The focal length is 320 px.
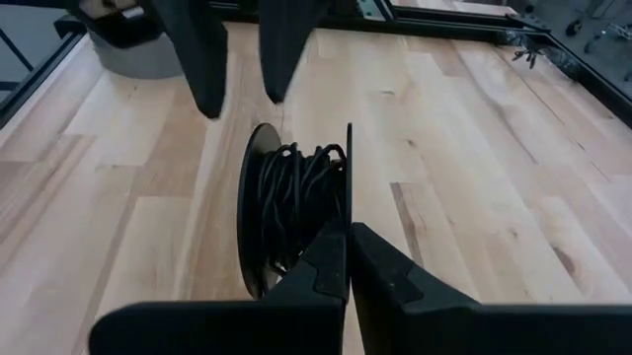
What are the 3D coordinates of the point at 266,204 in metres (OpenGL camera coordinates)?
(-0.019, -0.009, -0.119)

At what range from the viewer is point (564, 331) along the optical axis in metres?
0.036

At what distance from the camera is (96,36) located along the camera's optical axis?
1.137 feet

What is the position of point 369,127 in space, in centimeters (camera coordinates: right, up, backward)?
(5.8, 5.8, -35.7)

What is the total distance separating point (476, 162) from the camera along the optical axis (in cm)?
33.9

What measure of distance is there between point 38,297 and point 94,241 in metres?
0.045

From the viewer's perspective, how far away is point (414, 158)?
33.2 centimetres

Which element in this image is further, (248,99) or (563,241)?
(248,99)

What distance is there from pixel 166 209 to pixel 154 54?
197 mm

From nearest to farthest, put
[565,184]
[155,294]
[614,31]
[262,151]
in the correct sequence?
[262,151], [155,294], [565,184], [614,31]

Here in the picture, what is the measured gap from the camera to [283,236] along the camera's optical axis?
0.118 metres

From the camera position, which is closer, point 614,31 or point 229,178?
point 229,178

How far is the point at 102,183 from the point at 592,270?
0.417m

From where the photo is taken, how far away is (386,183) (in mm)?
304

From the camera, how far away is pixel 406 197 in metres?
0.295

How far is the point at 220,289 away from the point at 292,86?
261mm

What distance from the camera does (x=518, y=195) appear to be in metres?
0.313
